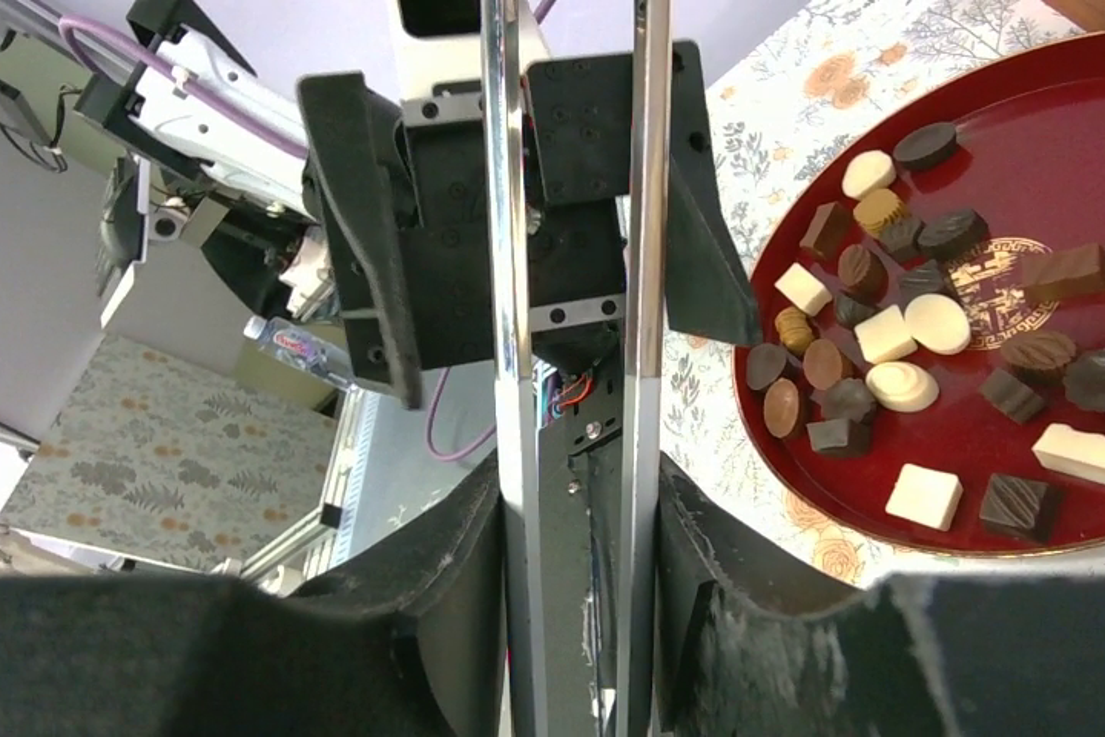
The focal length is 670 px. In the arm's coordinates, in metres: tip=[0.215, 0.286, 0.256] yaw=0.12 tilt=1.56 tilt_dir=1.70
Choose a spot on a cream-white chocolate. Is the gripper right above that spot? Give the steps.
Cream-white chocolate: at (1091, 456)
Spot straight below the gripper: (977, 674)
Offset right in the picture ~ 0.077 m
Offset up in the picture ~ 0.067 m
Picture right, in the arm's axes = (cos(yaw), sin(yaw)) = (cos(0.12), sin(0.12)) = (0.993, 0.120)
Picture up, in the arm's axes = (-sin(yaw), cos(yaw)) = (-0.120, 0.993)
Move = offset right * picture right + offset up * picture up = 0.077 * (0.993, 0.120) + 0.067 * (-0.120, 0.993) = (0.068, 0.076) m
Goal = tip + move = (0.215, 0.286) + (0.068, 0.076) = (0.283, 0.362) m
Distance to move = sqrt(0.068**2 + 0.076**2) = 0.102 m
Lined up (within 0.02 m)? 0.102 >= 0.02, so no
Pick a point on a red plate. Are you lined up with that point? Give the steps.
Red plate: at (1078, 175)
Spot straight below the gripper: (977, 674)
Offset right in the picture ~ 0.135 m
Offset up in the picture ~ 0.225 m
Picture right, in the arm's axes = (cos(yaw), sin(yaw)) = (cos(0.12), sin(0.12)) = (0.993, 0.120)
Picture up, in the arm's axes = (-sin(yaw), cos(yaw)) = (-0.120, 0.993)
Move = offset right * picture right + offset up * picture up = 0.135 * (0.993, 0.120) + 0.225 * (-0.120, 0.993) = (0.107, 0.240) m
Goal = tip + move = (0.215, 0.286) + (0.107, 0.240) = (0.322, 0.526) m
Distance to move = sqrt(0.107**2 + 0.240**2) = 0.263 m
Lined up (within 0.02 m)? 0.263 >= 0.02, so no
